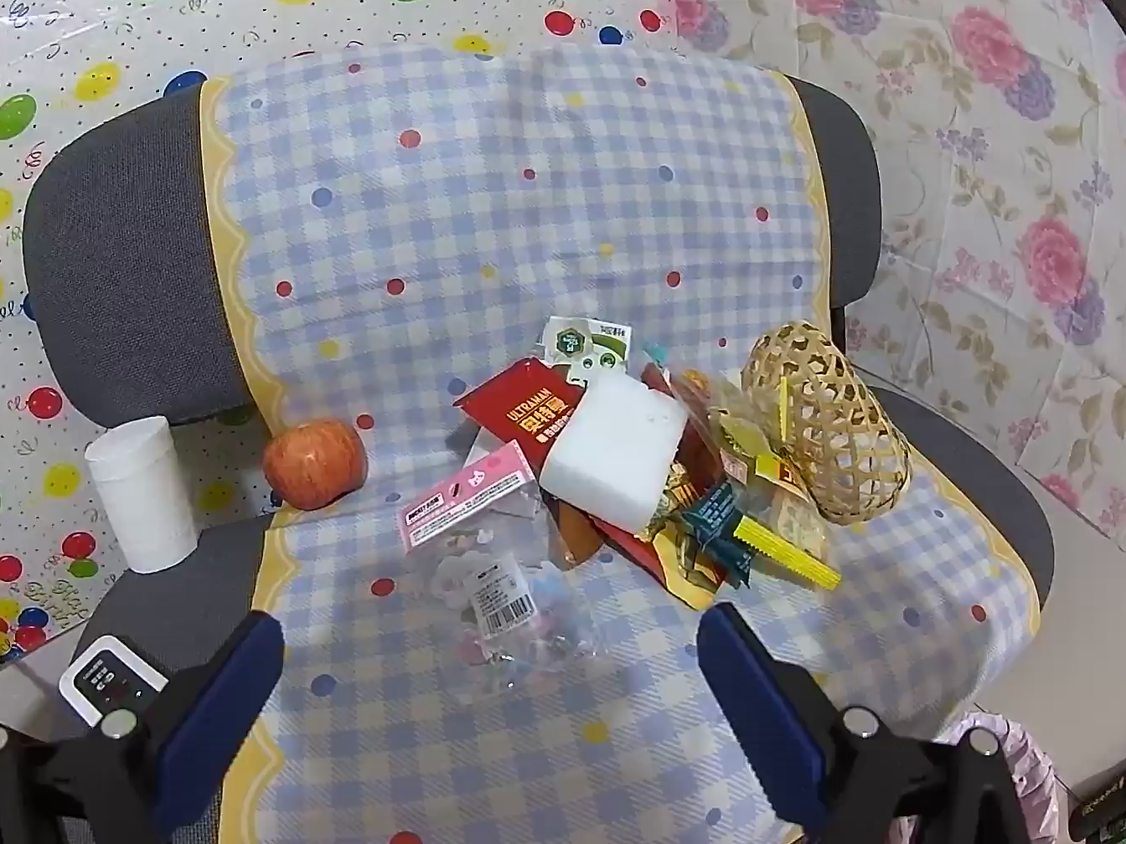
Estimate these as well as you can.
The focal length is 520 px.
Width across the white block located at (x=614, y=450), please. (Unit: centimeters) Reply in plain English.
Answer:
That'd be about 6.7 cm.
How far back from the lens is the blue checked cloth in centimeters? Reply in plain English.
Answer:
Estimated at 33.7 cm.
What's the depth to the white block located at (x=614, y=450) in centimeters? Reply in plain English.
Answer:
29.4 cm from the camera.
